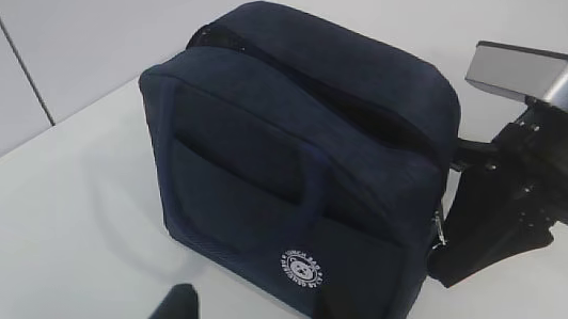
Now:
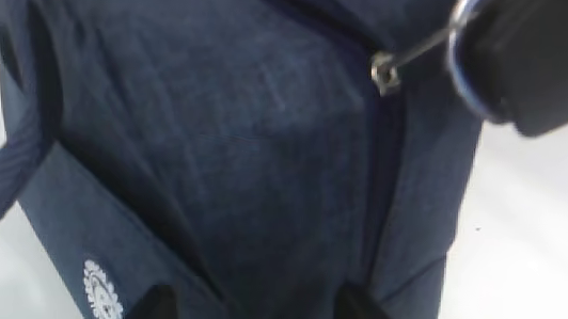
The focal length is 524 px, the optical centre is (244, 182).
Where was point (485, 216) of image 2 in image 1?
hidden
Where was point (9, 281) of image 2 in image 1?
[183, 281]
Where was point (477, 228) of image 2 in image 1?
hidden
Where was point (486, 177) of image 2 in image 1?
hidden
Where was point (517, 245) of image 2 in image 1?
hidden
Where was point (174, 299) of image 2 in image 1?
on the gripper
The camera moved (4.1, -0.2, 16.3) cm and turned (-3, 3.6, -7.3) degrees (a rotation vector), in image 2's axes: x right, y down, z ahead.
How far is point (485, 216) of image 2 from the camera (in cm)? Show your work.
Match in image 1: hidden, so can't triangulate
Depth by eye ≈ 34.0 cm
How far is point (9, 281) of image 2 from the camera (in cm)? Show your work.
Match in image 1: (183, 281)
Lens distortion: small
Corrected for the turn = (183, 281) rotated by (3, -3.6, 7.3) degrees = (140, 243)
Shift in x = 140 - 9 = 131 px
Pixels from centre = 140 - 244 = -104 px
Depth = (focal length * move right - pixels from centre * move ahead) / shift = (524 * 4.1 - (-104) * 16.3) / 131 = (2148.4 - (-1695.2)) / 131 = 3843.6 / 131 = 29.3 cm
